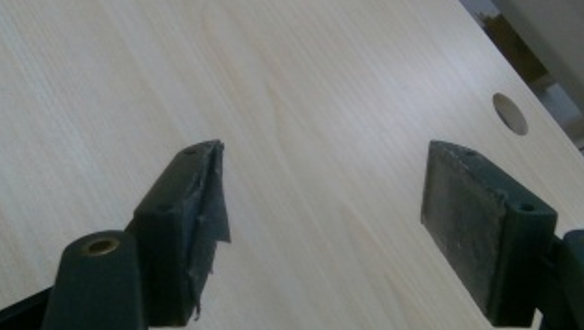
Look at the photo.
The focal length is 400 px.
Question: Looking at this photo, what's the depth of the surface at (488, 175)?
Answer: The surface at (488, 175) sits about 7.9 cm away.

Question: What's the z-distance of the surface at (102, 199) from the camera?
Answer: Close to 17.2 cm.

Question: How much further from the lens than the surface at (267, 310) is the surface at (329, 195)?
Answer: Around 4.7 cm, I think.

Question: Which is nearest the camera out of the surface at (43, 106) and the surface at (158, 117)?
Answer: The surface at (43, 106) is nearer the lens.

Question: Depth of the surface at (177, 119) from the viewer?
Answer: The camera is 20.6 cm from the surface at (177, 119).

Question: How long would a straight line from the surface at (177, 119) to the surface at (43, 106) be?
Answer: 6.0 cm or so.

Question: How much is the distance from the surface at (158, 117) to the surface at (329, 195)?
Answer: 10.4 cm or so.

